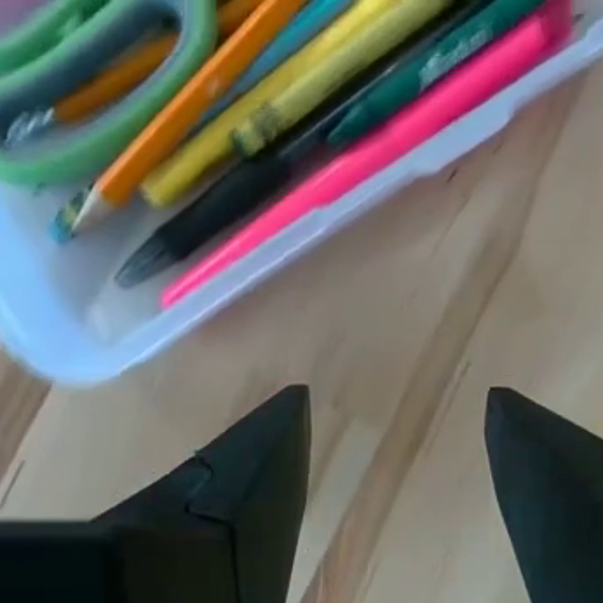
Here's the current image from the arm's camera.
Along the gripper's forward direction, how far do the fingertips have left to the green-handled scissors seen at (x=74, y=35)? 70 mm
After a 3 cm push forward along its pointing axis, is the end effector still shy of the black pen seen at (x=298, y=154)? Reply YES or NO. YES
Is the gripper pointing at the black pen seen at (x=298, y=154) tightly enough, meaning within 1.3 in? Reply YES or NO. NO
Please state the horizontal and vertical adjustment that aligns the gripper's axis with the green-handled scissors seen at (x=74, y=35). Left: 86 mm, then up: 75 mm
